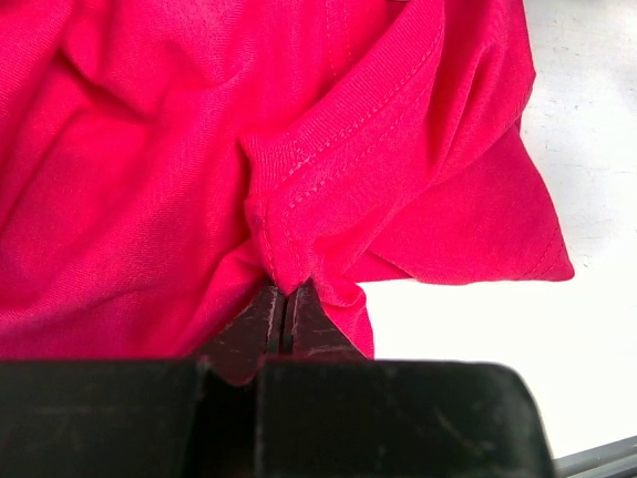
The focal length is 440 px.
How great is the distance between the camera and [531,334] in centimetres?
23.1

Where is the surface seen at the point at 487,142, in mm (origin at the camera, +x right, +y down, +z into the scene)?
(66, -37, 170)

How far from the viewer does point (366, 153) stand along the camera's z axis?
14.2 centimetres

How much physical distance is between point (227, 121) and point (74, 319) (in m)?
0.082

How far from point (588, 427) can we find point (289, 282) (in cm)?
23.7

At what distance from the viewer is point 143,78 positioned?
0.133m

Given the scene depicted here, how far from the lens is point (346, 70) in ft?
0.520

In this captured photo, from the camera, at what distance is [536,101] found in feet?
0.668

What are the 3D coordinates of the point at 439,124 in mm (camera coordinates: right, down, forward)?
(44, -41, 158)

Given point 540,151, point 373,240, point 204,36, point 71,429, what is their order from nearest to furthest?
point 71,429 → point 204,36 → point 373,240 → point 540,151

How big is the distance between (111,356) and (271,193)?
0.077 metres

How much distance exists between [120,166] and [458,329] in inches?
6.48

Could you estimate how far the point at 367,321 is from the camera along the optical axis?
6.66 inches

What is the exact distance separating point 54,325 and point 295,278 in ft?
0.260

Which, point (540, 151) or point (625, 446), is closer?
point (540, 151)

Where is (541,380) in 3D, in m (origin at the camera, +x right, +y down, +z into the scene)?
(0.122, 0.078, 0.241)

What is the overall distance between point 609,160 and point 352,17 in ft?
0.533

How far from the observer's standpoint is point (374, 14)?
0.160 metres

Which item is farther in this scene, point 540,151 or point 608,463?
point 608,463

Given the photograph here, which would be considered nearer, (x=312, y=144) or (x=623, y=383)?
(x=312, y=144)

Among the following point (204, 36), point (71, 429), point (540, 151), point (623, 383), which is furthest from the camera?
point (623, 383)

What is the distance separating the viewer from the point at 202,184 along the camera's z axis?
141 millimetres

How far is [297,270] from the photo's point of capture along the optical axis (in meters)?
0.140
